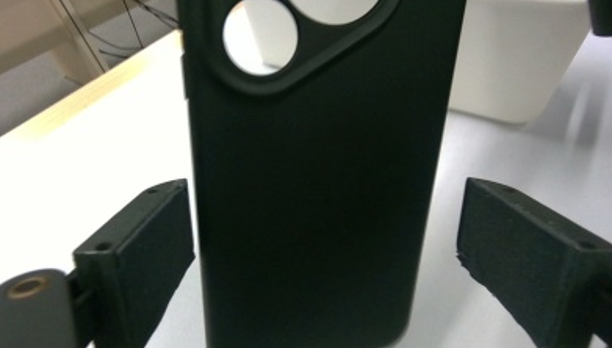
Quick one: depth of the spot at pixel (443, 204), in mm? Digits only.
228
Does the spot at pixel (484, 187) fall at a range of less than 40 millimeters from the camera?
no
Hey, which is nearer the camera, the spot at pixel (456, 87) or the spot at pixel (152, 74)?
spot at pixel (456, 87)
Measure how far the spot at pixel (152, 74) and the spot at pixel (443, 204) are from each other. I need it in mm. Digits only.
345
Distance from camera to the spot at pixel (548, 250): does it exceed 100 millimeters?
no
